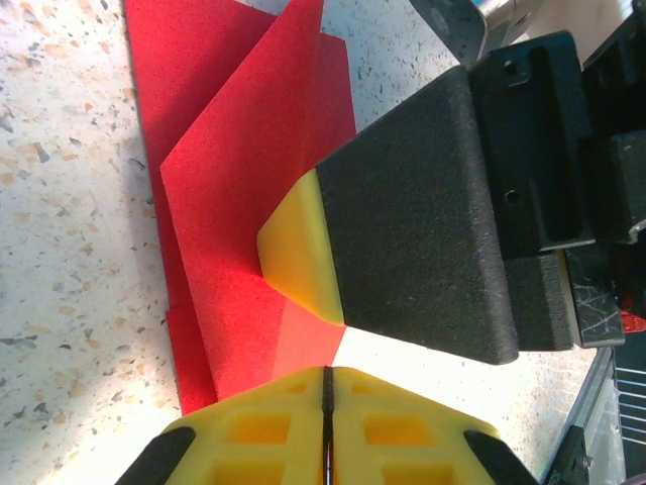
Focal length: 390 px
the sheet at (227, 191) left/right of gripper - left
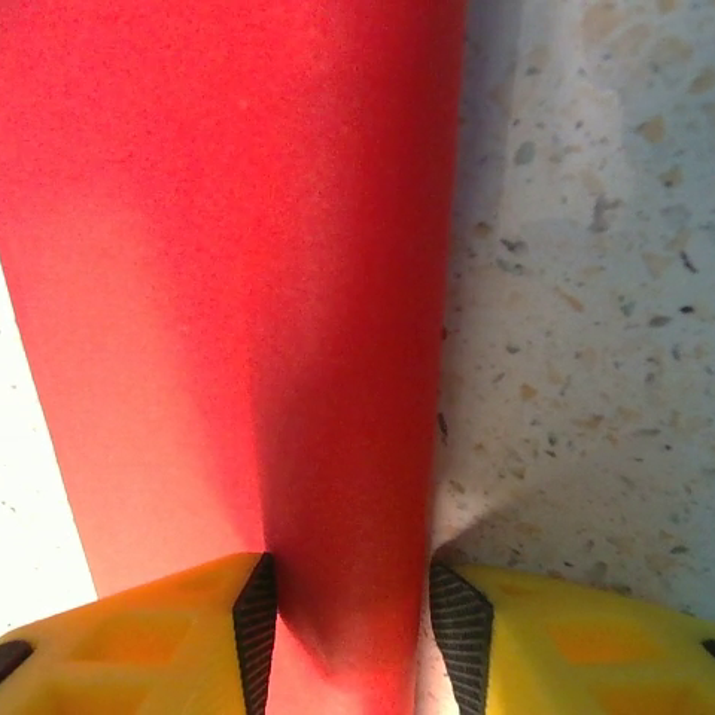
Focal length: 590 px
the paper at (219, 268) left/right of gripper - left
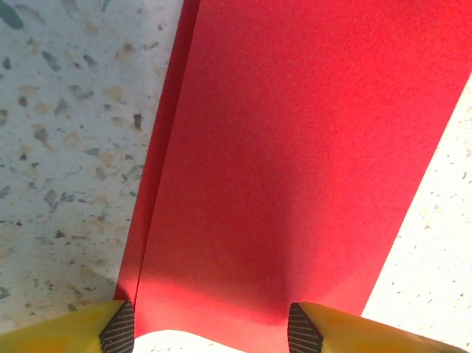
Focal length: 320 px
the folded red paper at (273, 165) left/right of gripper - right
